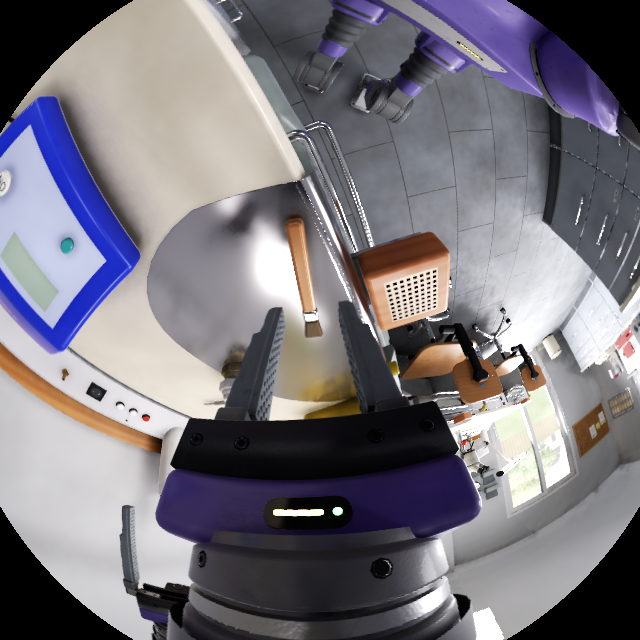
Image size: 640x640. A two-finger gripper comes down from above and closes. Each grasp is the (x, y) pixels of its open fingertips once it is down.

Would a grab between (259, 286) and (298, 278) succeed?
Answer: No

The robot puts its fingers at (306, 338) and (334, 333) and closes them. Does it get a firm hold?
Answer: No

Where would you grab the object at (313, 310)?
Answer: [[287, 289], [324, 284]]

